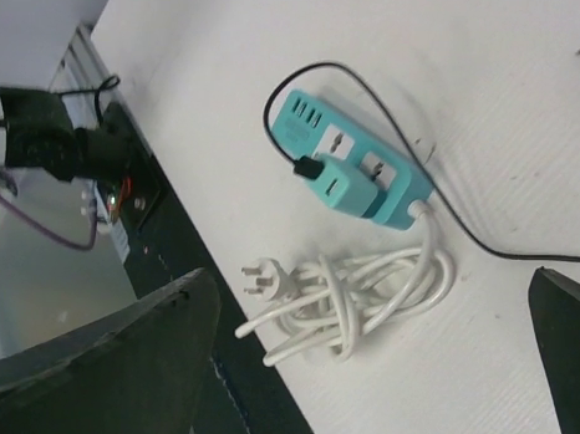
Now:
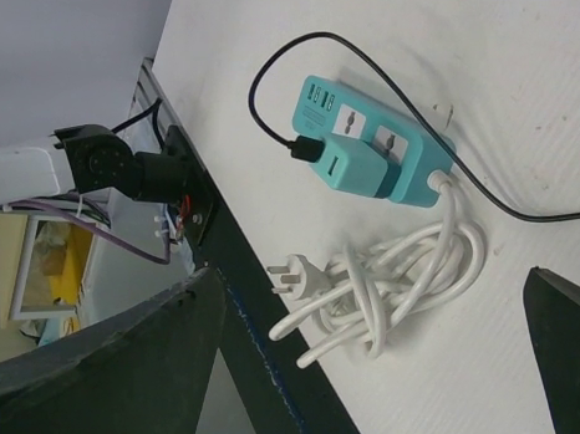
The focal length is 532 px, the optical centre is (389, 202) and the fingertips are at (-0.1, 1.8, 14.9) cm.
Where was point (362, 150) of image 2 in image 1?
[355, 174]
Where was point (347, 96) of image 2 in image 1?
[336, 118]
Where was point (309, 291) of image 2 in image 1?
[279, 294]
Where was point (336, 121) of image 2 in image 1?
[322, 139]
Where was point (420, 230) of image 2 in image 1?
[397, 251]
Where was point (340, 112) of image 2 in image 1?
[327, 131]
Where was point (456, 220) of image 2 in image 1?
[433, 247]
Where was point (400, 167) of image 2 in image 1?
[386, 193]
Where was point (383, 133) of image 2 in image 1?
[371, 159]
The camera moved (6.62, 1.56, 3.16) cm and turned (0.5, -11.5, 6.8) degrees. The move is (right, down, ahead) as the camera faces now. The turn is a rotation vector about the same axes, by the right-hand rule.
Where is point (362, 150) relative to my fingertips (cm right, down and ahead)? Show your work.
Same point in image 1: (355, 174)
Lens distortion: small
Corrected for the turn = (355, 174) rotated by (-0.5, 11.5, -6.8) degrees = (459, 176)
Shift in x = 459 − 362 = 97 px
Pixels from centre = 459 − 389 = 70 px
Depth = (focal length × move right − pixels from centre × move ahead) ÷ shift = (532 × 6.62 − 70 × 3.16) ÷ 97 = (3521.84 − 221.2) ÷ 97 = 3300.64 ÷ 97 = 34.0 cm
Right of the camera = (x − centre x) × depth ÷ focal length = (362 − 389) × 34.0 ÷ 532 = -1.7 cm
Down from the camera = (y − centre y) × depth ÷ focal length = (150 − 202) × 34.0 ÷ 532 = -3.3 cm
From the fingertips = (right, down, depth) − fingertips = (-1.7, -3.3, 34.0) − (-0.1, 1.8, 14.9) = (-1.6, -5.1, 19.1) cm
If I closed now, would that point be between the fingertips? no
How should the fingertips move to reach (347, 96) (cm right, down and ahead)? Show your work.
Same point in image 1: (336, 118)
Lens distortion: small
Corrected for the turn = (336, 118) rotated by (-0.5, 11.5, -6.8) degrees = (434, 123)
Shift in x = 434 − 347 = 87 px
Pixels from centre = 434 − 389 = 45 px
Depth = (focal length × move right − pixels from centre × move ahead) ÷ shift = (532 × 6.62 − 45 × 3.16) ÷ 87 = (3521.84 − 142.2) ÷ 87 = 3379.64 ÷ 87 = 38.8 cm
Right of the camera = (x − centre x) × depth ÷ focal length = (347 − 389) × 38.8 ÷ 532 = -3.1 cm
Down from the camera = (y − centre y) × depth ÷ focal length = (96 − 202) × 38.8 ÷ 532 = -7.7 cm
From the fingertips = (right, down, depth) − fingertips = (-3.1, -7.7, 38.8) − (-0.1, 1.8, 14.9) = (-3.0, -9.5, 23.9) cm
If I closed now, would that point be between the fingertips? no
